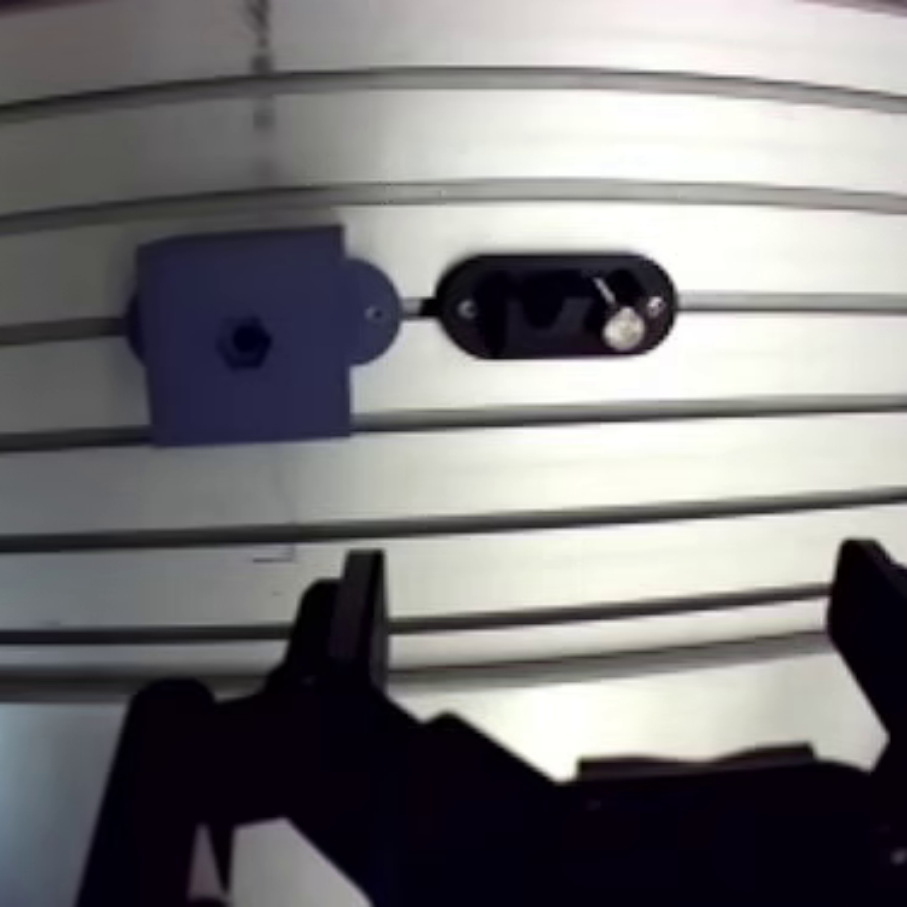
Prompt: What is the length of the black holder seen at <556, 305> at its widest or tallest, whichever is longer?
Response: 10.6 cm

Prompt: Depth of the bench seen at <640, 483> from the viewer?
Response: 42.6 cm

Prompt: What's the range from the camera to the bolt seen at <625, 326>?
Response: 35.3 cm

Prompt: Depth comparison between the black holder seen at <556, 305> and the blue block seen at <247, 338>: which is farther?
Response: the black holder

Prompt: Not the length, the width: how wide is the black holder seen at <556, 305>?
Response: 4.5 cm

